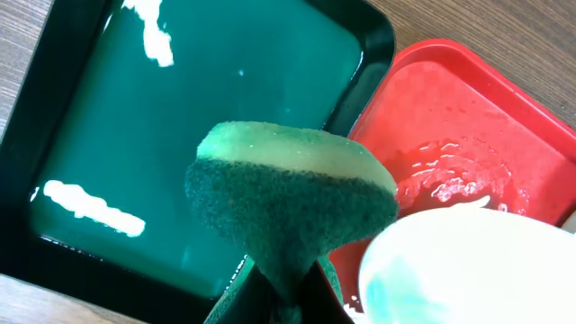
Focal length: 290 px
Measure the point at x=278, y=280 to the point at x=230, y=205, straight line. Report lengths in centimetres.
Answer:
2.2 centimetres
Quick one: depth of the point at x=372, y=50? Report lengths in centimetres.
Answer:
21.4 centimetres
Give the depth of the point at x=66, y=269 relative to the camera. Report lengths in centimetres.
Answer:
22.4 centimetres
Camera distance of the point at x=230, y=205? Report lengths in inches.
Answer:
2.7 inches
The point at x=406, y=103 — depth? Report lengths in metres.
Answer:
0.239 metres
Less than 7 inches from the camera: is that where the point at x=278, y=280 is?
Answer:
Yep
